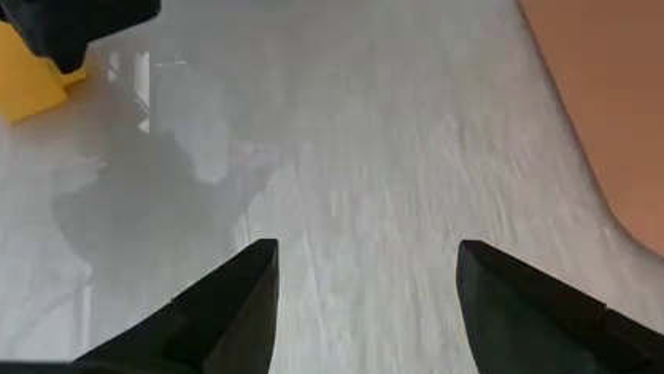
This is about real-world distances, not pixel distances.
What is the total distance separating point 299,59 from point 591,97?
0.562ft

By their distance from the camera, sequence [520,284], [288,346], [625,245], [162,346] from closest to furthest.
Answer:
[162,346]
[520,284]
[288,346]
[625,245]

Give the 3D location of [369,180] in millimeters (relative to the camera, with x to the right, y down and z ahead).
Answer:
(20, -4, 288)

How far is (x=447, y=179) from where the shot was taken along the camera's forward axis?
0.290m

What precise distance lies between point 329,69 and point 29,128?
0.613 feet

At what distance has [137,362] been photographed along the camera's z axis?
5.9 cm

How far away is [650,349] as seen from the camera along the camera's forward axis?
0.064 metres

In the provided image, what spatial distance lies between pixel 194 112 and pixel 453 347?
0.195 m

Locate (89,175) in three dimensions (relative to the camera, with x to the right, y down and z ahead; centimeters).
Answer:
(-13.7, -0.6, 28.3)

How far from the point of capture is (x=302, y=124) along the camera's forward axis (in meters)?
0.305

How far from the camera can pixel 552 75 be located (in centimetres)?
33.1

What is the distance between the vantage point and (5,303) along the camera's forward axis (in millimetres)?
246

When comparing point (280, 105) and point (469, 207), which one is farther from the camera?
point (280, 105)

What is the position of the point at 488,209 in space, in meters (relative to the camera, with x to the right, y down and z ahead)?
(0.084, 0.012, 0.282)

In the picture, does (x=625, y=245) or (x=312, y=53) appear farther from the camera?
(x=312, y=53)

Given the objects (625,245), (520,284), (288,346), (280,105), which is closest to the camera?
(520,284)

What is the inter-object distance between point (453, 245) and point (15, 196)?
24.0 centimetres

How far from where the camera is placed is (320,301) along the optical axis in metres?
0.253

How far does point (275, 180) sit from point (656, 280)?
0.662ft

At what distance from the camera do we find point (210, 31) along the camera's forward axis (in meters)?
0.342

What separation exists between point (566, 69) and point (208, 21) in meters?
0.229

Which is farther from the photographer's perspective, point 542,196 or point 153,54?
point 153,54

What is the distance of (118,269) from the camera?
0.842 feet
